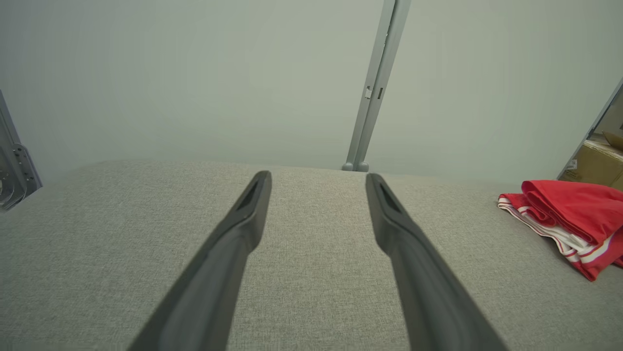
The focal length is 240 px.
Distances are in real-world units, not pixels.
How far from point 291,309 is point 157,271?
0.132m

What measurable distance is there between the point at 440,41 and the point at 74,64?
0.880 m

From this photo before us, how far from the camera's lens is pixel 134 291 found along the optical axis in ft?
0.667

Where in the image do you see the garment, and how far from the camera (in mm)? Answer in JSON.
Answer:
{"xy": [575, 214], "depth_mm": 354}

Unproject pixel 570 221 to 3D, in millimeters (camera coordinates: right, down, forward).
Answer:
(390, 79, 339)

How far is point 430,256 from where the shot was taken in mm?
70

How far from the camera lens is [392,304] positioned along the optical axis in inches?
9.12

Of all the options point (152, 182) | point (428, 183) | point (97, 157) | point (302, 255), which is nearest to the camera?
point (302, 255)

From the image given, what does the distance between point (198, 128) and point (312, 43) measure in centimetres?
36.0

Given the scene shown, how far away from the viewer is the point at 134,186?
12.75 inches

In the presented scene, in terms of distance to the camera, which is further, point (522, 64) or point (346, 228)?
point (522, 64)

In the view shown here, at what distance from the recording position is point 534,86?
725 mm

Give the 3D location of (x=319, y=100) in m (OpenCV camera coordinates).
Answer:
(0.022, -0.190, 0.663)

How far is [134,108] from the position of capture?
0.551 metres

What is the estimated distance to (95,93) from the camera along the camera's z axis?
20.24 inches

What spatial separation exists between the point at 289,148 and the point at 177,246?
492 mm

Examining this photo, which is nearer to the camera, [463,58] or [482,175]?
[463,58]

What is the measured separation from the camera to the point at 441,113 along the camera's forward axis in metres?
0.742
